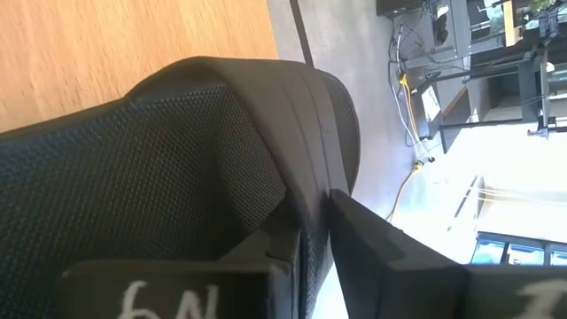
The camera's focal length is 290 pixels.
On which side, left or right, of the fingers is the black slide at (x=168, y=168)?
From what I can see, left.

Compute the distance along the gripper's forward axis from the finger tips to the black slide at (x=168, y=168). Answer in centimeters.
1.2 centimeters more.

